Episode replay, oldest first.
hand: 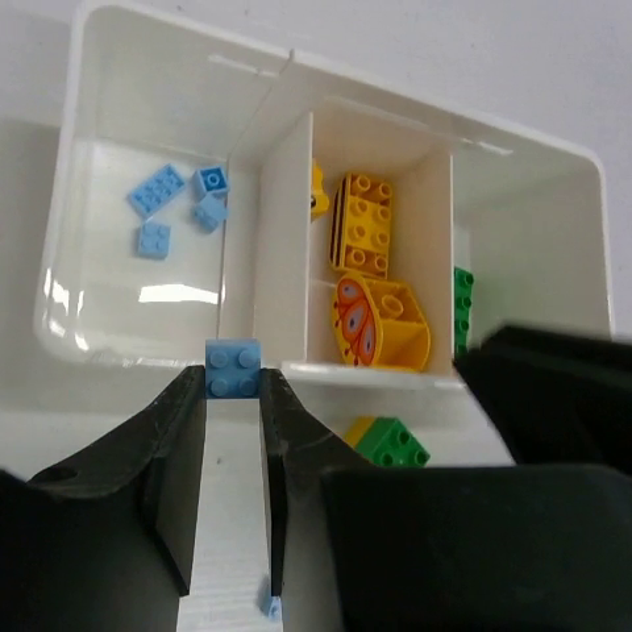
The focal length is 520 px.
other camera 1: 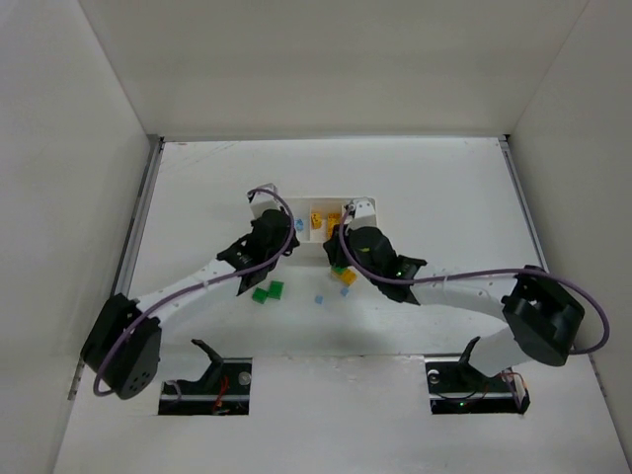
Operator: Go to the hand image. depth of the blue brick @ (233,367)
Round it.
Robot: roughly 6 in
